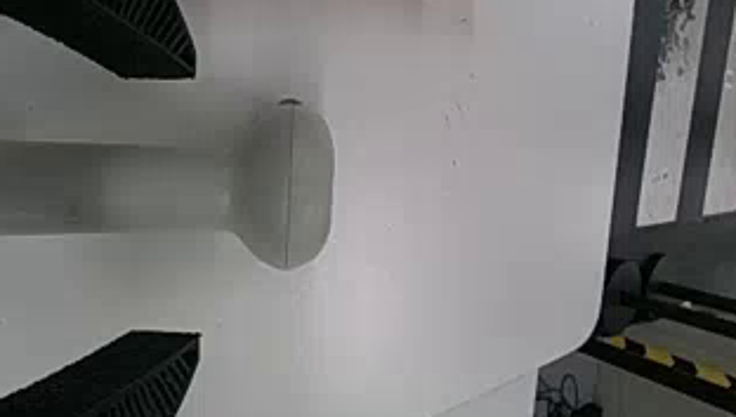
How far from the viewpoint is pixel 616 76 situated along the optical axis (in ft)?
1.430

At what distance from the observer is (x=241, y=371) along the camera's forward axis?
0.266 meters

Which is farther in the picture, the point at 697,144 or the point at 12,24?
the point at 697,144

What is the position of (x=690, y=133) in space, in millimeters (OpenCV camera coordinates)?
(1509, -354, 2337)

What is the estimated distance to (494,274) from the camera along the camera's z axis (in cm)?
37.9

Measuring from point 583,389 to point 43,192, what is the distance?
230.8 centimetres

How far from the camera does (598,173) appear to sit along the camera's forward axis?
444 mm

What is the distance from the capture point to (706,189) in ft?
8.436

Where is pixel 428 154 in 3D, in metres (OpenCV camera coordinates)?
(0.038, -0.034, 0.319)

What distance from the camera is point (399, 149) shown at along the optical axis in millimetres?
305

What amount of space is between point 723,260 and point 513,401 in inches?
121.32

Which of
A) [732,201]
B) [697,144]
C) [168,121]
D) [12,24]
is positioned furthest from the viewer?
[732,201]

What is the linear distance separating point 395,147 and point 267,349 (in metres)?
0.134

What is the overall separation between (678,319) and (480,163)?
1.945m

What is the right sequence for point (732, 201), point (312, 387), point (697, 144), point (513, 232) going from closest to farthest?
point (312, 387) → point (513, 232) → point (697, 144) → point (732, 201)

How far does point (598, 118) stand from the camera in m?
0.430

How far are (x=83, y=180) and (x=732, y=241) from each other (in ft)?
11.790

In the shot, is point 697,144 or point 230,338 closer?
point 230,338

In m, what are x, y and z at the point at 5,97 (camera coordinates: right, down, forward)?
(-0.132, -0.041, 0.189)

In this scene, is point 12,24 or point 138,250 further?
point 138,250

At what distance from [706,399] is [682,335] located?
3.984ft

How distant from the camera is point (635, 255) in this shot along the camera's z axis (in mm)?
2208

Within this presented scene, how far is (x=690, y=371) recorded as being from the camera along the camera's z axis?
187.2 centimetres
